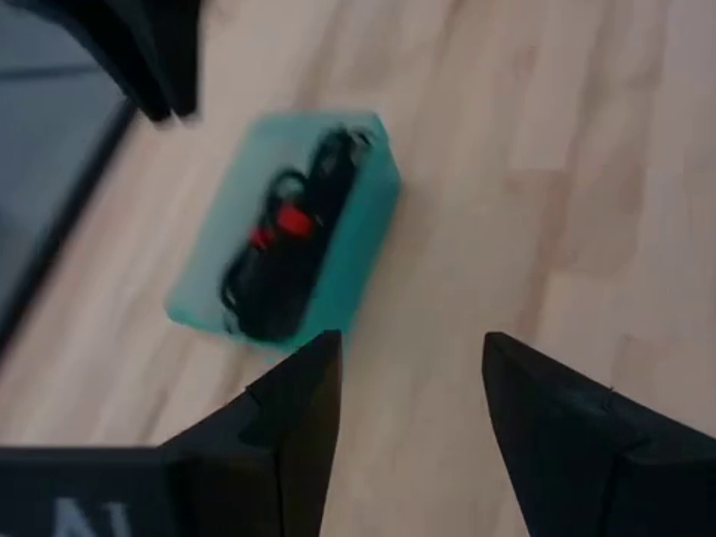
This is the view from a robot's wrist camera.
1. Determine the left-right offset of the tray located at [360, 245] from the fingertips.
Left by 0.022m.
2. How far forward until the jaws are level with the tray located at [360, 245]?
0.261m.
